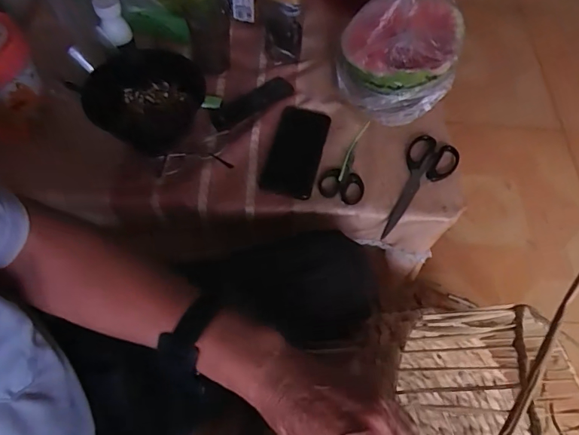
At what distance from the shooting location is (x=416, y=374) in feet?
2.556

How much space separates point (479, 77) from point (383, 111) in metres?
0.814

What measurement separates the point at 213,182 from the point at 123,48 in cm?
26.8

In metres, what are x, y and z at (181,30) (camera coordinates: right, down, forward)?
(-0.188, -0.326, 0.761)

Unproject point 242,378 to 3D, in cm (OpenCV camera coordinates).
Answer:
(-3.9, 13.1, 35.8)

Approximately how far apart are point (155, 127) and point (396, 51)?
0.360m

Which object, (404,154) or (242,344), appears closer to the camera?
(242,344)

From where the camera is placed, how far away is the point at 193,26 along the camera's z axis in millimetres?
675

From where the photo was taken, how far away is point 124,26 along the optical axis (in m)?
0.691

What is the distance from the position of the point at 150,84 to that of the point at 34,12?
0.283 meters

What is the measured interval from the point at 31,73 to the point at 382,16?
1.634 feet

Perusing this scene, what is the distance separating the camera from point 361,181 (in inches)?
24.98

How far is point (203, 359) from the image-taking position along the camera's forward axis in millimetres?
365

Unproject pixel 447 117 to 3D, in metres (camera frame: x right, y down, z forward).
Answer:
(0.452, -0.286, 1.247)

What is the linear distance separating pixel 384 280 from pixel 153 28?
1.952 ft

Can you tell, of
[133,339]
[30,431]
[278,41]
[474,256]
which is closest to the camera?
[30,431]

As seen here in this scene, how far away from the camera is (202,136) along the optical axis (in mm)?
657

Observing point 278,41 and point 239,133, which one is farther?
point 278,41

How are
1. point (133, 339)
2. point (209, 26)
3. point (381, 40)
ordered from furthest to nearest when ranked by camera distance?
point (209, 26), point (381, 40), point (133, 339)

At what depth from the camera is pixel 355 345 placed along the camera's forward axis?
0.498 m

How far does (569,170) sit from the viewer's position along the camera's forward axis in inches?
48.53

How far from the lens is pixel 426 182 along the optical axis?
64.6cm

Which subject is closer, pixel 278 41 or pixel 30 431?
pixel 30 431
